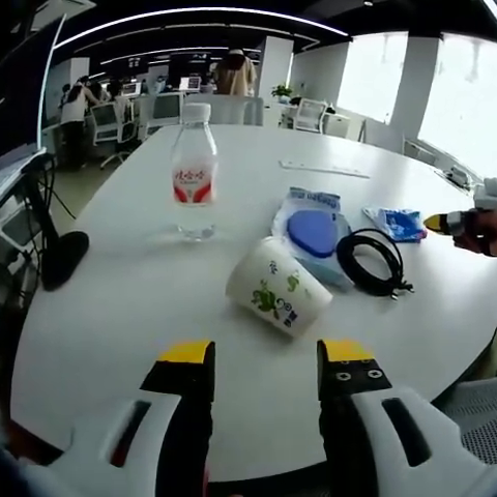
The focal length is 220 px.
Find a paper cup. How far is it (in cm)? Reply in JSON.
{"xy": [278, 287], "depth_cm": 17.7}
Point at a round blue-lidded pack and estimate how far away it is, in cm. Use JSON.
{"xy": [314, 234], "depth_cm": 30.6}
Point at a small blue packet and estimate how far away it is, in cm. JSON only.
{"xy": [401, 222], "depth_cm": 38.6}
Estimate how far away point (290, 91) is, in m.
2.962
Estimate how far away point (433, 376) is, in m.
0.163
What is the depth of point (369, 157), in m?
0.829
